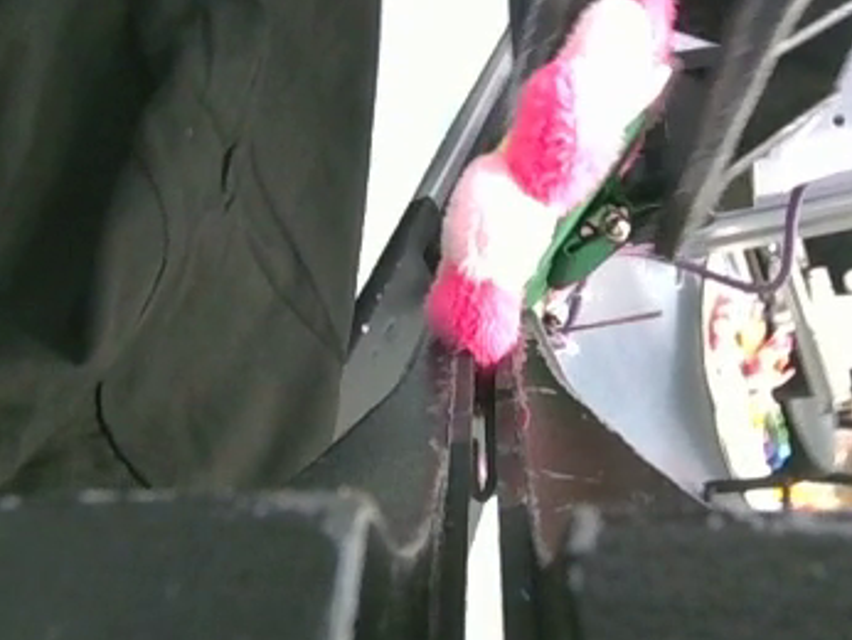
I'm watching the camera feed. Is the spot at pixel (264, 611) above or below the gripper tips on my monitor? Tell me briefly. The spot at pixel (264, 611) appears below the gripper tips in the picture.
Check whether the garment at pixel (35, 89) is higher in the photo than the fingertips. Yes.
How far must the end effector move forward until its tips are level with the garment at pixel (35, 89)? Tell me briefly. Around 116 mm forward.
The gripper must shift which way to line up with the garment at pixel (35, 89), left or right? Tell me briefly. Left, I think.
